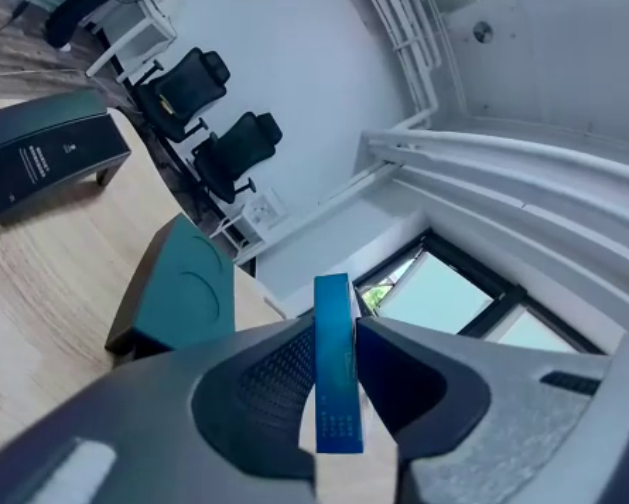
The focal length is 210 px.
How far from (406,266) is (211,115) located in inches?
95.65

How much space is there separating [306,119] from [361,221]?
50.28 inches

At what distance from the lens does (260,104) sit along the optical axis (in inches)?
73.45

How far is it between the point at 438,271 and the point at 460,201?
607mm

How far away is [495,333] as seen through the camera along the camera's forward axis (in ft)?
3.336

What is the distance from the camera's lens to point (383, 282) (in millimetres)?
1861

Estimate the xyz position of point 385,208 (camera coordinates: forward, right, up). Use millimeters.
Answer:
(1911, 666, 400)

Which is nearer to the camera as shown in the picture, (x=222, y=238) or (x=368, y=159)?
(x=222, y=238)

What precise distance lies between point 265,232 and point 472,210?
1.930 meters

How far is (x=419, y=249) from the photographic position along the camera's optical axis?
1.768 meters

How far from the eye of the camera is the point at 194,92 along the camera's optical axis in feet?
4.843

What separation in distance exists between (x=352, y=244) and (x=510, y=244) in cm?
117.9

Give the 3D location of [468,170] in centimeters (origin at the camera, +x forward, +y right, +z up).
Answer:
(112.9, 102.0, 51.4)

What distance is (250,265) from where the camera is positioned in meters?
2.555

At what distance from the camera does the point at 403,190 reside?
1.966 metres

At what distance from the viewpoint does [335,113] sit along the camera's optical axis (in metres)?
2.084

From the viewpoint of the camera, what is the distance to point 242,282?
2.003 feet

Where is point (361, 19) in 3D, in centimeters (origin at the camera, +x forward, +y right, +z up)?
(151.9, 46.1, 260.8)

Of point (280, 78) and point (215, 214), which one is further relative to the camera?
point (215, 214)

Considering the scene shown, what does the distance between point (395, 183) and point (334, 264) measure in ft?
3.863

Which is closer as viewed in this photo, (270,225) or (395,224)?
(395,224)
